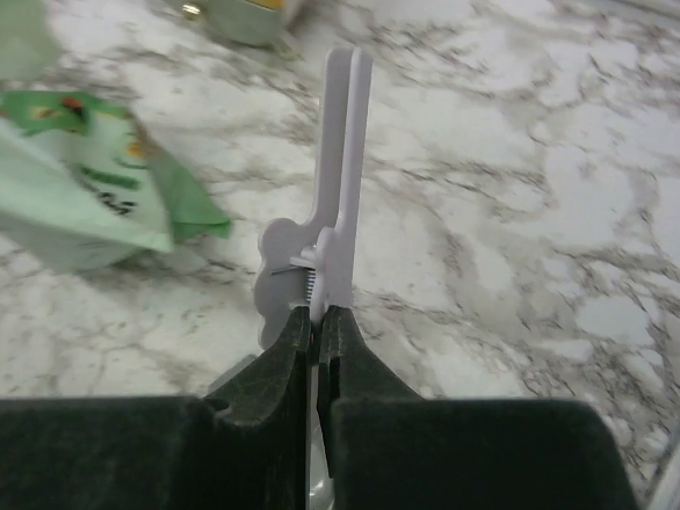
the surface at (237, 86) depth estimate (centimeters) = 49.2
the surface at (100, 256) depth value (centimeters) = 37.1
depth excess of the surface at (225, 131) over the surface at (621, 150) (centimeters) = 8.3
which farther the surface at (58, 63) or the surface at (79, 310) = surface at (58, 63)
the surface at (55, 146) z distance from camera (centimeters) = 36.6
